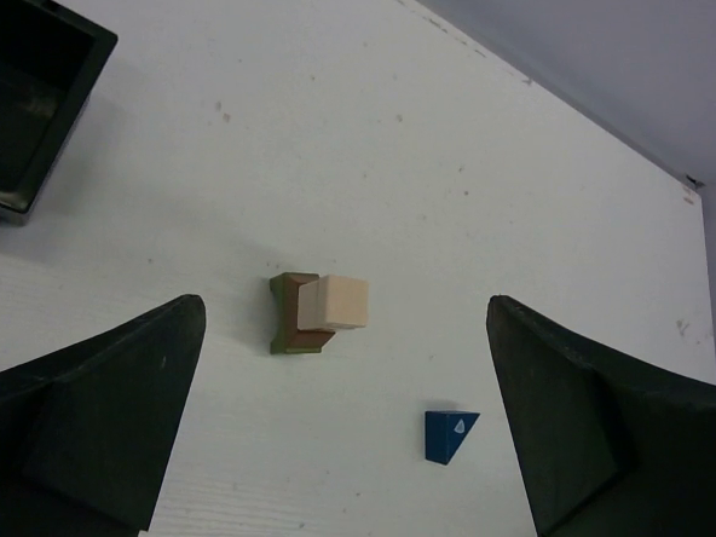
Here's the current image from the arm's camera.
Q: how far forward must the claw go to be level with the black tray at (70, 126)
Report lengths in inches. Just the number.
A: 5.4
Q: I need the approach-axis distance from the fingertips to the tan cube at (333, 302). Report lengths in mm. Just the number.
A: 88
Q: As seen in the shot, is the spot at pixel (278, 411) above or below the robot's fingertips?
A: below
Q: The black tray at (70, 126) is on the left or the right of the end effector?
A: left
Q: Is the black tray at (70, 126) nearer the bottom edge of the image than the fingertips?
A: no
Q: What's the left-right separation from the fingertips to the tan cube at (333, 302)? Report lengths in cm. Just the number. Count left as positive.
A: 1.2
